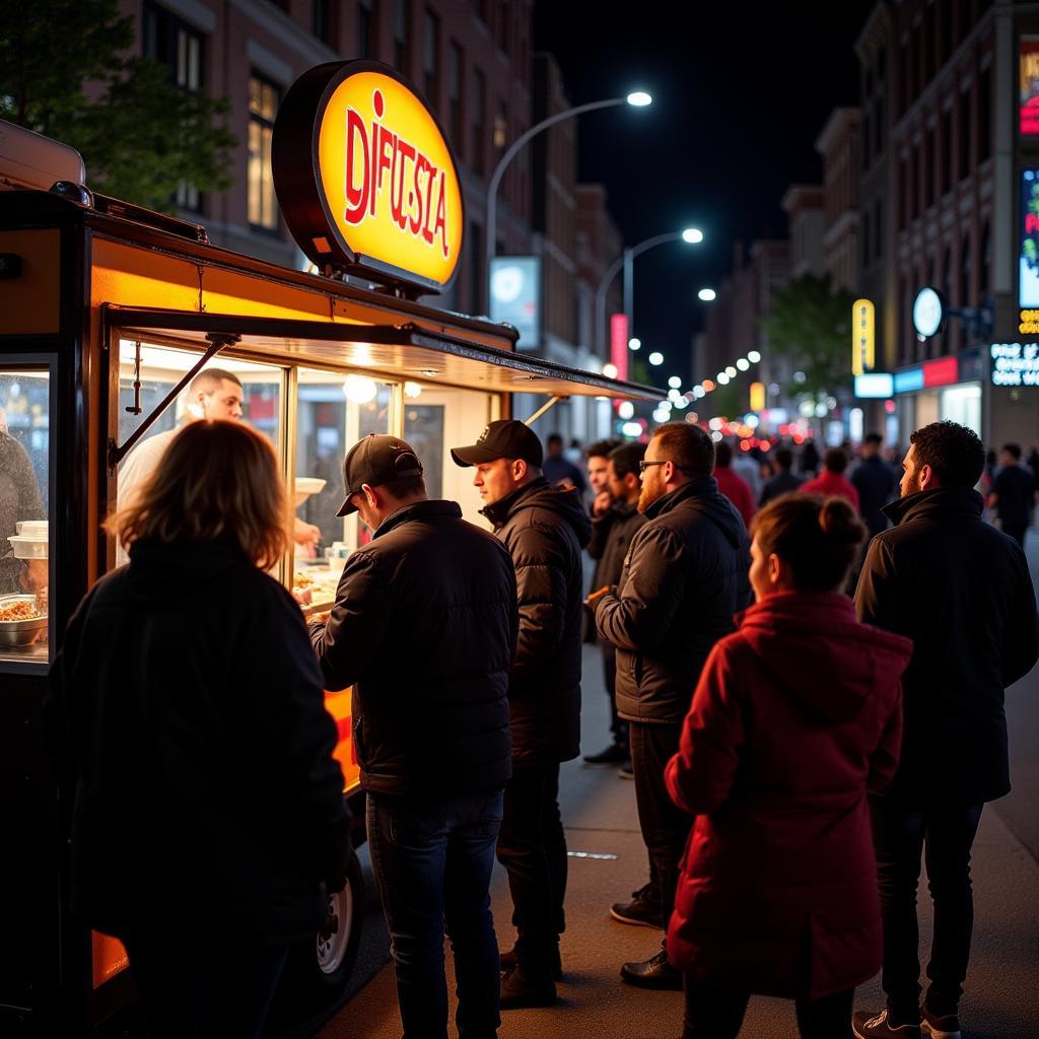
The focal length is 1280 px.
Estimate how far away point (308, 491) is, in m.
7.504
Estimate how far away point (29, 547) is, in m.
4.504
